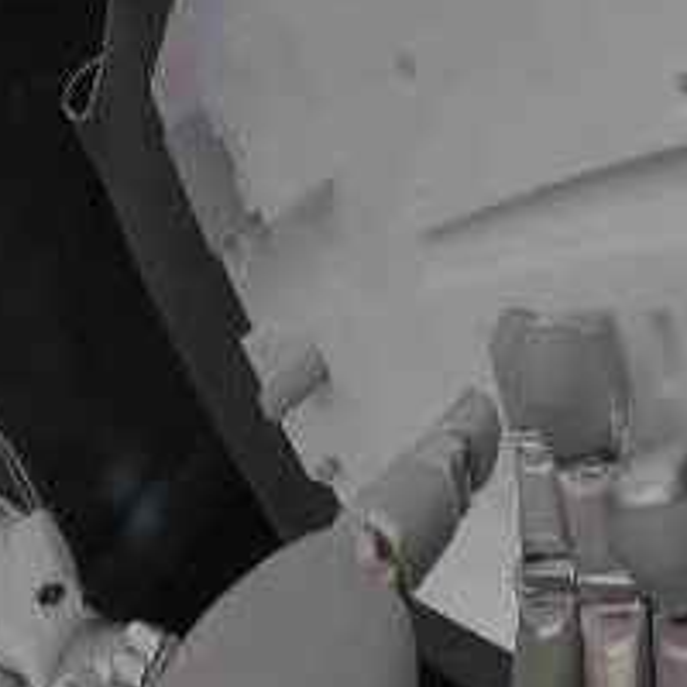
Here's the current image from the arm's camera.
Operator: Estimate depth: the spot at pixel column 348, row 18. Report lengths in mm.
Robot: About 155 millimeters.
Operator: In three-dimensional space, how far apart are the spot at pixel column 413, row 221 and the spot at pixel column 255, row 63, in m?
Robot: About 0.086 meters.
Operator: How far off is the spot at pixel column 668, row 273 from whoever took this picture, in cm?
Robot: About 9.3 centimeters.
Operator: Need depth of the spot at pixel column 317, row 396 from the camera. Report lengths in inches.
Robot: About 11.5 inches.
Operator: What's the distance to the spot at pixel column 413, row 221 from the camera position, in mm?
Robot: About 173 millimeters.
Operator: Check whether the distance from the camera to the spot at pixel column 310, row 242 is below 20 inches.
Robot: Yes.
